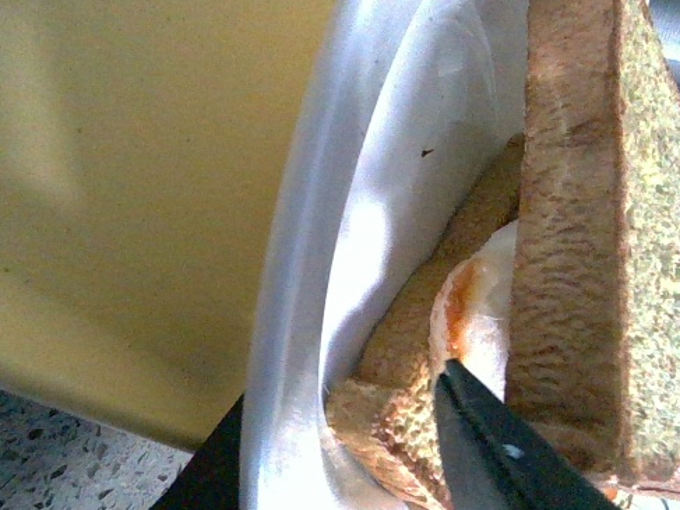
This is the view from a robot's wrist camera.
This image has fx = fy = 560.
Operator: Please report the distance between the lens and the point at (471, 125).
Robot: Maybe 14.7 cm.
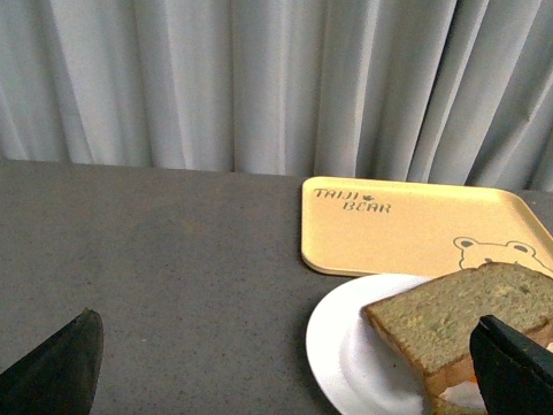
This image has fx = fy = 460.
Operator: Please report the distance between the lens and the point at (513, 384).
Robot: Maybe 8.8 cm.
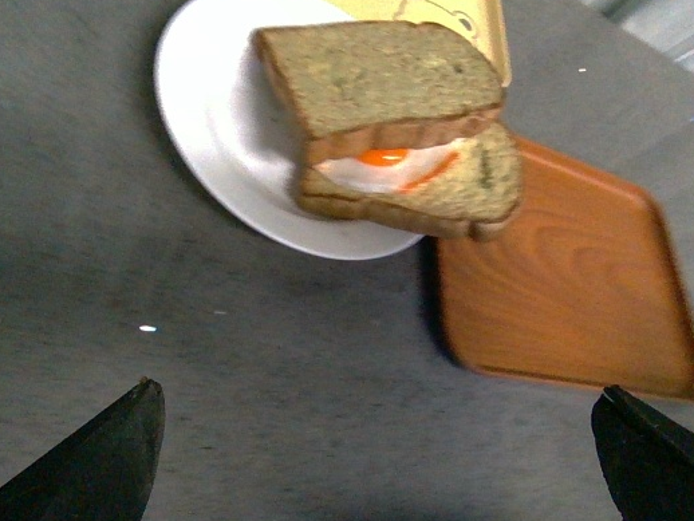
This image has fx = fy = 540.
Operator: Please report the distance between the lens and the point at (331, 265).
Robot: Maybe 32.9 cm.
